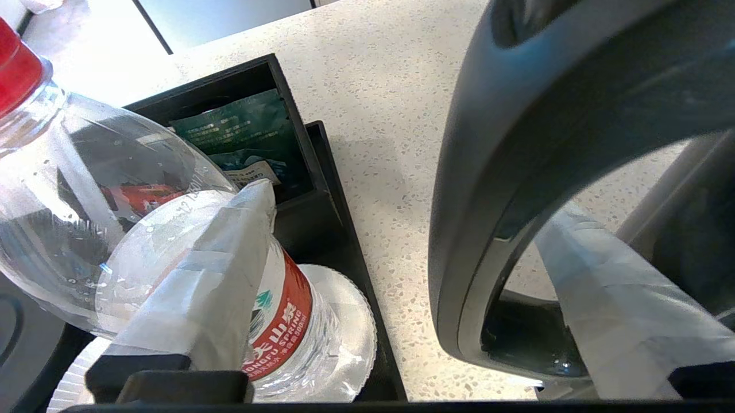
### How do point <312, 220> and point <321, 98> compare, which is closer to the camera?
Point <312, 220>

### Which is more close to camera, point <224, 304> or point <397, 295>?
Point <224, 304>

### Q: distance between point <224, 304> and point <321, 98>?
0.326 m

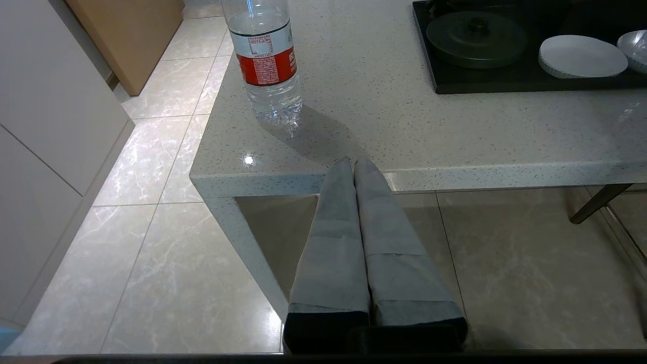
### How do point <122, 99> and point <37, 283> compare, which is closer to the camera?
Point <37, 283>

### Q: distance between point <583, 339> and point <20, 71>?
2.199 m

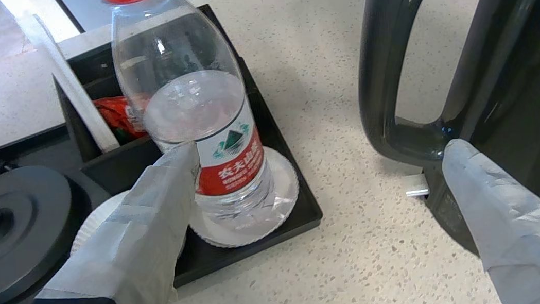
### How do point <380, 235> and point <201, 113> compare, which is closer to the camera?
Point <201, 113>

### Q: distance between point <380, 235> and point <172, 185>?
0.206 m

